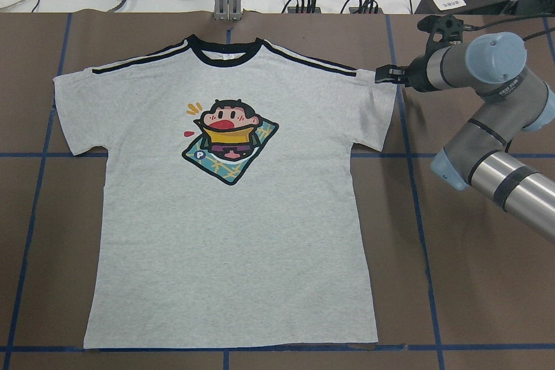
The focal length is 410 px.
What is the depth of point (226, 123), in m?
0.926
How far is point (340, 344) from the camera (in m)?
0.762
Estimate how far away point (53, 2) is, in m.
1.187
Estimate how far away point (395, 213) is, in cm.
85.5
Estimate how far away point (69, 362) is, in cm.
74.3
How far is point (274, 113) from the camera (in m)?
0.934
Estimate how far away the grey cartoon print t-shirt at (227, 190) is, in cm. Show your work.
Physical size ≈ 53.0 cm
Edge pixels: (101, 194), (353, 187)
Size in pixels = √((353 − 101)² + (194 − 187)²) = 252 px
Distance from the camera = focal length × physical size / size in pixels = 410 × 53.0 / 252 = 86.2 cm
